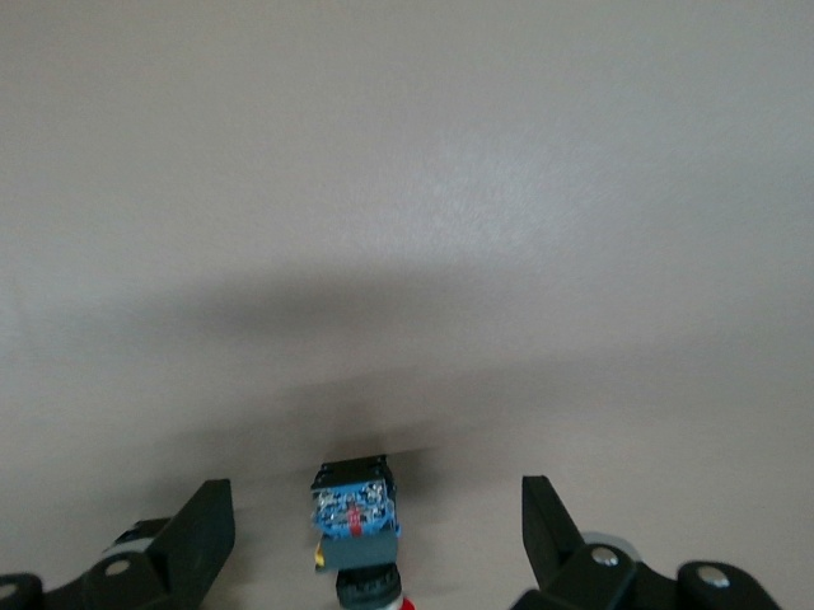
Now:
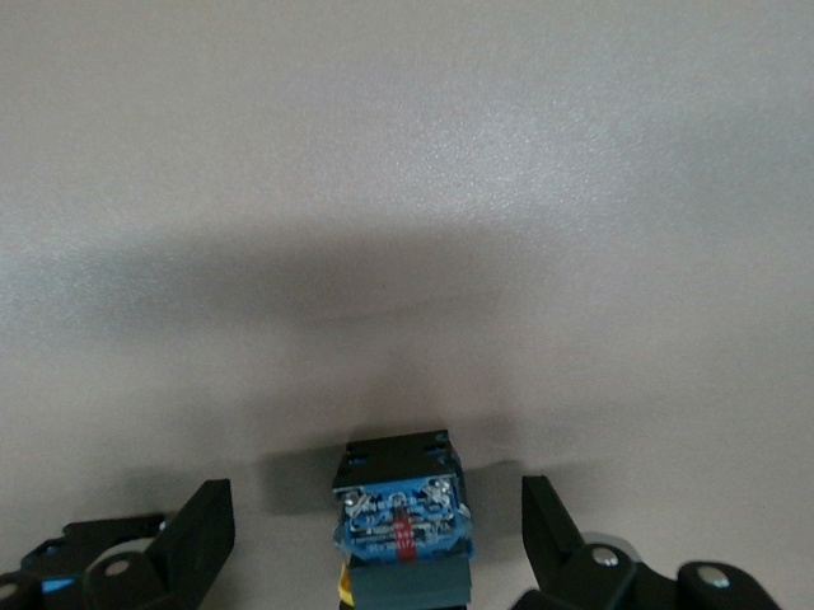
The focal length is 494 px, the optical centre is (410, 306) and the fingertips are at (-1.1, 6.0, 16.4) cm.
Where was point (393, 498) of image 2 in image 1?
[347, 496]
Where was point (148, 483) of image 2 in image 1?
[189, 489]
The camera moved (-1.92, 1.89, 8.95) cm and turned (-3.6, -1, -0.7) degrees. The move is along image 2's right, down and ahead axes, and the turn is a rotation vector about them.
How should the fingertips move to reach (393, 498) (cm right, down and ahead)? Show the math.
Match in image 1: (347, 496)
Lens distortion: small
Corrected for the turn = (347, 496) rotated by (3.6, 1, 0.7) degrees = (355, 460)
Shift in x = 355 - 393 = -38 px
Pixels from centre = 355 - 410 = -55 px
Depth = (focal length * move right - pixels from centre * move ahead) / shift = (494 * (-1.92) - (-55) * 8.95) / (-38) = (-948.48 - (-492.25)) / (-38) = -456.23 / (-38) = 12.0 cm
Right of the camera = (x - centre x) * depth / focal length = (393 - 410) * 12.0 / 494 = -0.4 cm
Down from the camera = (y - centre y) * depth / focal length = (498 - 306) * 12.0 / 494 = 4.7 cm
Offset = (right, down, depth) - fingertips = (-0.4, 4.7, 12.0) - (-1.1, 6.0, 16.4) = (0.7, -1.3, -4.4) cm
Is that point where the fingertips would close? maybe
